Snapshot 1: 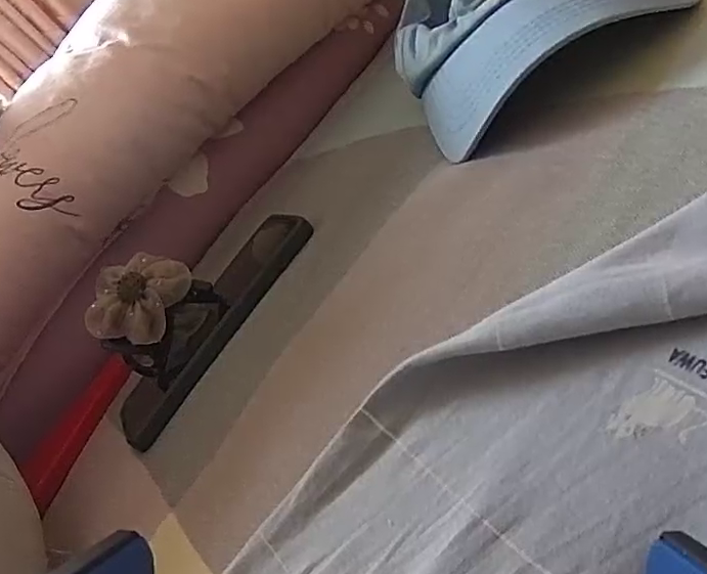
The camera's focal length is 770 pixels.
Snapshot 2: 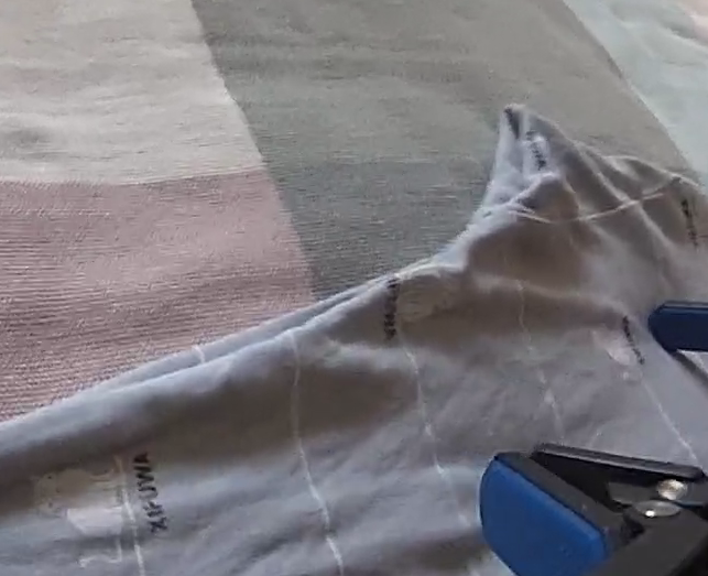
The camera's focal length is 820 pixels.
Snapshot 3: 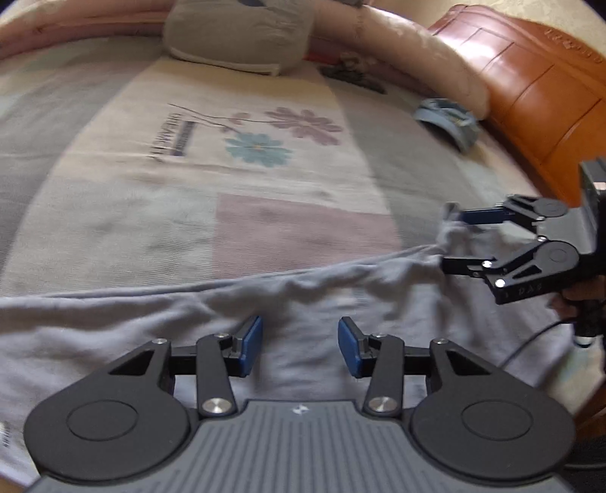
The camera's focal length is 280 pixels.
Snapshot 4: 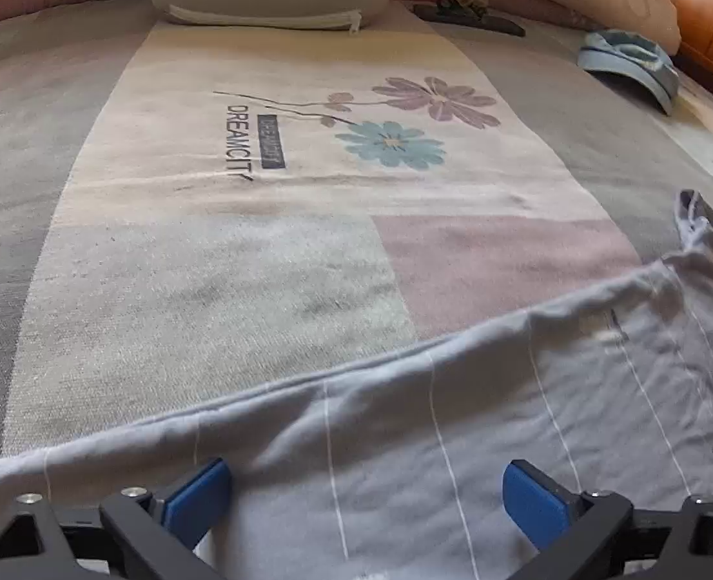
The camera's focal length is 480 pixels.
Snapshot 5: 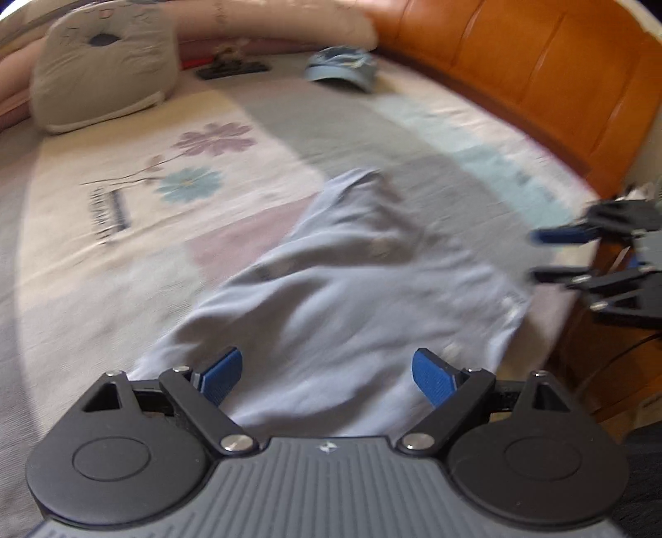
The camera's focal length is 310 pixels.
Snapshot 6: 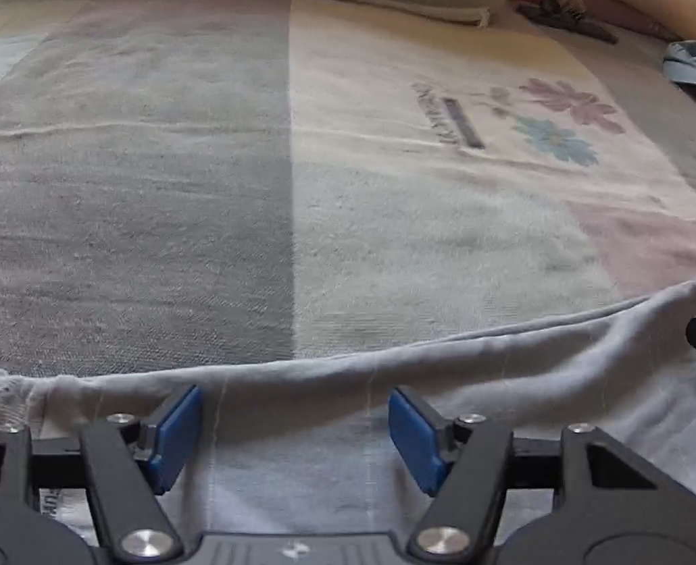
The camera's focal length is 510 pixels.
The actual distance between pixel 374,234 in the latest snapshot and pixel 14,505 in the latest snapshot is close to 20 cm.
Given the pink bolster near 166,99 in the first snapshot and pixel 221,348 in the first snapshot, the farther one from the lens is the pink bolster near 166,99 in the first snapshot.
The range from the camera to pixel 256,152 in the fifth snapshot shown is 35 cm.
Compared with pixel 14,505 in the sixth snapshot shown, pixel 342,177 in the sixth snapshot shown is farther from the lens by 21 cm.
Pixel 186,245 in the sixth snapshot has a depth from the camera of 21 cm.
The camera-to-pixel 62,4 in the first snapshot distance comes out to 204 cm.
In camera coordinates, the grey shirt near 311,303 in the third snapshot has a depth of 18 cm.
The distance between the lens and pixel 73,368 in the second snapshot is 19 cm.
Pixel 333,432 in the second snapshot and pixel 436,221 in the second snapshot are 10 cm apart.
